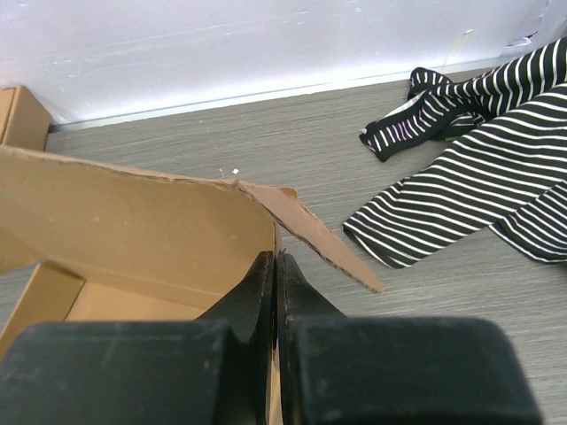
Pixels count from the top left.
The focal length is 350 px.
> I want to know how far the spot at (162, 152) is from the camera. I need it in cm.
45.2
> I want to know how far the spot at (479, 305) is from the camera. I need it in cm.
33.4
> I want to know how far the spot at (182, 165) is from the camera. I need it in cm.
44.1
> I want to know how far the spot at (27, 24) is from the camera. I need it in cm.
37.9
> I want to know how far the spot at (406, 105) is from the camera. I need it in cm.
42.4
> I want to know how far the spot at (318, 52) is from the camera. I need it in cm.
44.4
